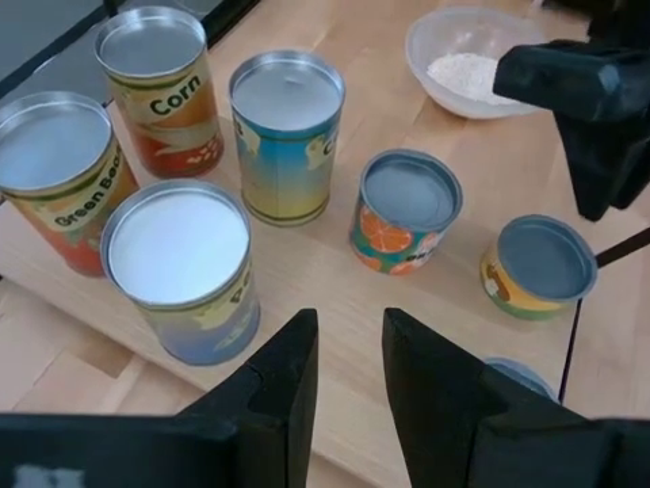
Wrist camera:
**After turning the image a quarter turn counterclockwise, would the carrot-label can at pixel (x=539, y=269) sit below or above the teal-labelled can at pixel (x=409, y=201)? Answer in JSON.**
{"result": "above"}

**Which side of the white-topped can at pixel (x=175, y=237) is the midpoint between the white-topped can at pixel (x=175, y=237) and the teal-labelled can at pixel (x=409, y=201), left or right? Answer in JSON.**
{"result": "right"}

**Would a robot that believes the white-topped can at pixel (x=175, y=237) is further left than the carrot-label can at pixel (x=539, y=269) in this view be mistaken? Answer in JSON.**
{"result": "no"}

